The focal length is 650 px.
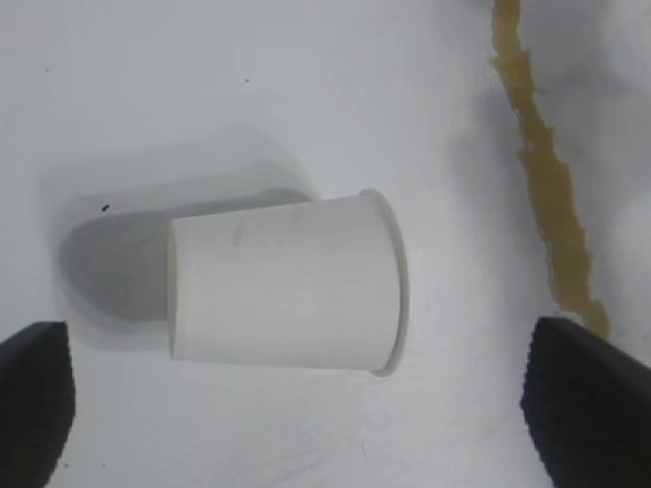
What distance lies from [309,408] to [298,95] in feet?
0.444

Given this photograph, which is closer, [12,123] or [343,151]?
[12,123]

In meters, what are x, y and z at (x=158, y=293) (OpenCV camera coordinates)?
(-0.065, 0.019, 0.255)

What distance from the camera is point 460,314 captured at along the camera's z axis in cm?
31.8

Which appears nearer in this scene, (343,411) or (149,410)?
(149,410)

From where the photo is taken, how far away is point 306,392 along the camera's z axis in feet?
0.931

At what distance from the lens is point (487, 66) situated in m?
0.324

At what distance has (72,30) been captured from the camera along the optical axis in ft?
0.788

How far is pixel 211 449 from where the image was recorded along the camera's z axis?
26.6 centimetres

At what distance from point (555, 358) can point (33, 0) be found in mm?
218

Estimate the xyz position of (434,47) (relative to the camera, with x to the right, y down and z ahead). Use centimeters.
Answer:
(5.2, -9.4, 31.1)

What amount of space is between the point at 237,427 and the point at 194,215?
88 mm

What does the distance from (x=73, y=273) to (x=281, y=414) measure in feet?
0.337

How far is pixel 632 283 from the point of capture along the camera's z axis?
1.206ft

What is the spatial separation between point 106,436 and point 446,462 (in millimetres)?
157

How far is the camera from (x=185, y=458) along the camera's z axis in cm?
26.1

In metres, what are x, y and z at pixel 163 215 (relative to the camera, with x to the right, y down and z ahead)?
(-0.064, -0.011, 0.256)

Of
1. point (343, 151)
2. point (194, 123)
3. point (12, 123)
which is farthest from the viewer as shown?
point (343, 151)

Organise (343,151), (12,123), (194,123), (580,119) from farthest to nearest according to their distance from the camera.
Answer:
1. (580,119)
2. (343,151)
3. (194,123)
4. (12,123)

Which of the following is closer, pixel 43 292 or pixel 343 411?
pixel 43 292

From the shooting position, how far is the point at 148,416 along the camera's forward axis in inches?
10.02

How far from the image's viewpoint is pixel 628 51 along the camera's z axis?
36.7cm

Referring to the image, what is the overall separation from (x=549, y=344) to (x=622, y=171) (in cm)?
28.4
